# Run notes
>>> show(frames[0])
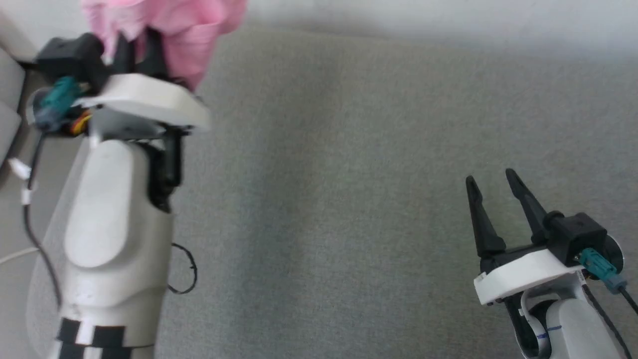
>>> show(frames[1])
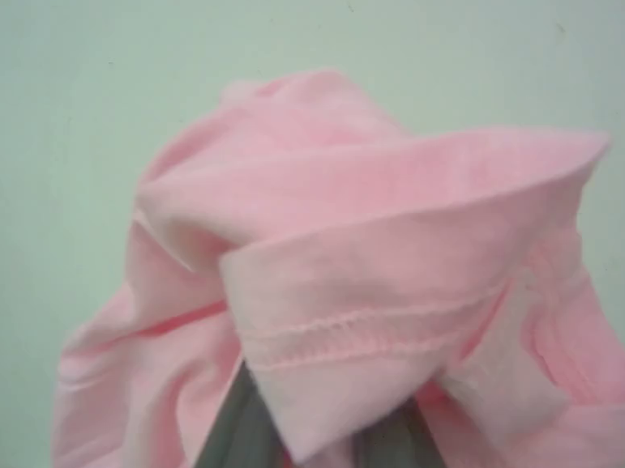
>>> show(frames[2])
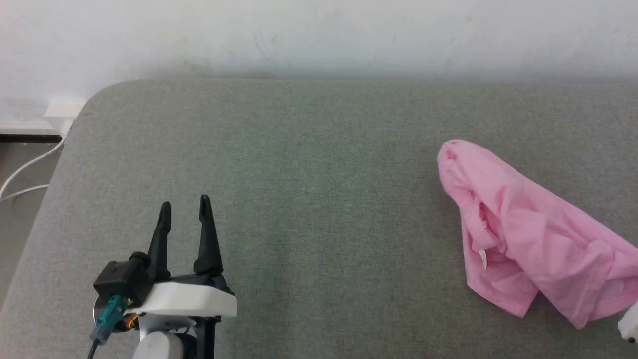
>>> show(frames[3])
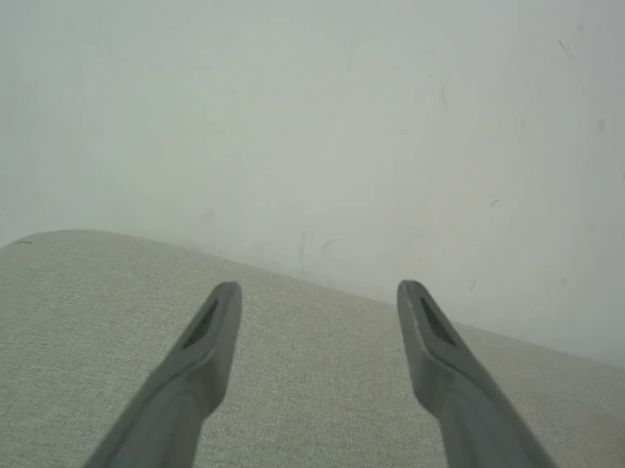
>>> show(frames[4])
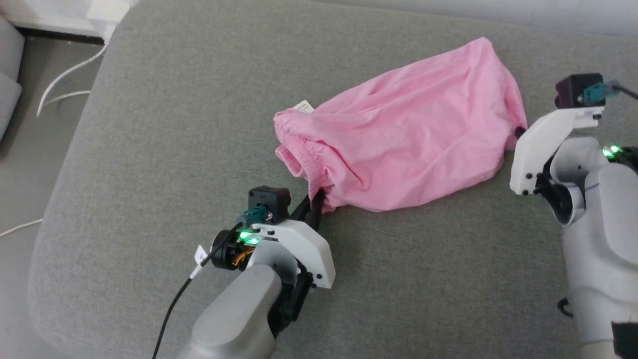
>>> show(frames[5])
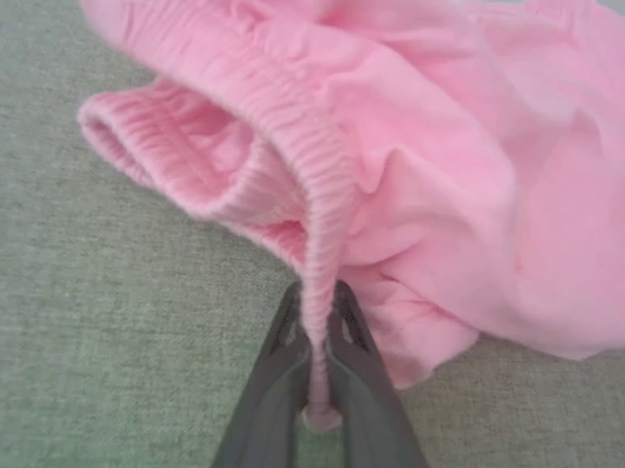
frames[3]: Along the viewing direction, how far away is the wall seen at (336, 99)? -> The wall seen at (336, 99) lies at roughly 0.508m from the camera.
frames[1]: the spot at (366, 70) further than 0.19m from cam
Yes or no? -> yes
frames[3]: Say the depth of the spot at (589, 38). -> Along the camera's viewing axis, the spot at (589, 38) is 0.447m out.
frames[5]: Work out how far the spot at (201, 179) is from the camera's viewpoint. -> Relative to the camera, the spot at (201, 179) sits at a depth of 0.101m.
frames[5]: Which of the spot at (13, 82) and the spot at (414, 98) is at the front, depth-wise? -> Between the spot at (13, 82) and the spot at (414, 98), the one more in the foreground is the spot at (414, 98).
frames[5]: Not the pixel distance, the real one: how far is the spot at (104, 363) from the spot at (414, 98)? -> The real-world distance between the spot at (104, 363) and the spot at (414, 98) is approximately 0.094m.
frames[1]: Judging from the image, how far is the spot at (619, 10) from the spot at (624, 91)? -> The distance from the spot at (619, 10) to the spot at (624, 91) is 0.073m.
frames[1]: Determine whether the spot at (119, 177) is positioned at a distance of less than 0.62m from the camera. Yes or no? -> yes
